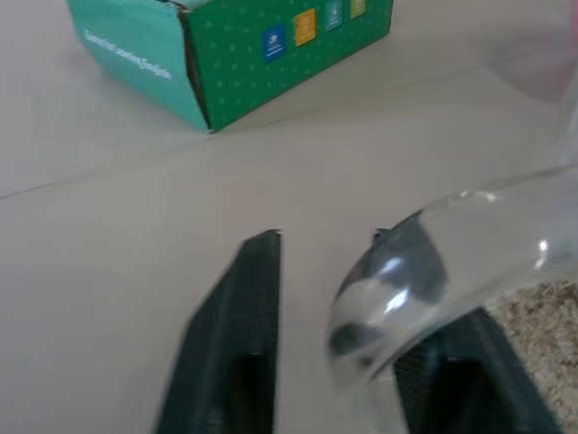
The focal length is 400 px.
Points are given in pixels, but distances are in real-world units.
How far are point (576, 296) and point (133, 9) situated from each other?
231 mm

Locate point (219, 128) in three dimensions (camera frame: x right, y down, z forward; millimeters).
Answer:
(-40, -51, 228)

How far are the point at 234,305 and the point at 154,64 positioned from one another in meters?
0.18

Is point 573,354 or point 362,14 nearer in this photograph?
point 573,354

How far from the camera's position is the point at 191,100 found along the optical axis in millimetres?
211

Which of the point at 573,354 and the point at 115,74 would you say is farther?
the point at 115,74

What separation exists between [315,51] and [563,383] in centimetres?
21.9

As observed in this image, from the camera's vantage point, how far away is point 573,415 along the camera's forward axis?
11.6 cm

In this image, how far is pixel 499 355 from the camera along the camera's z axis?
0.207ft

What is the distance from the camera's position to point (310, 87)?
0.843ft

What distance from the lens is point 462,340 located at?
6.5 centimetres

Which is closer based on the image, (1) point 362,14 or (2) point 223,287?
(2) point 223,287

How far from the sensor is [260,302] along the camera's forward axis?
0.230 ft

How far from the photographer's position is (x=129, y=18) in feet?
0.67

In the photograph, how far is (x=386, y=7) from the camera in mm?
290

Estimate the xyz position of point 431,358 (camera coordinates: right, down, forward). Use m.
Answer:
(0.023, 0.023, 0.064)

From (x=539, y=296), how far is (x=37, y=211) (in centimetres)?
21.1
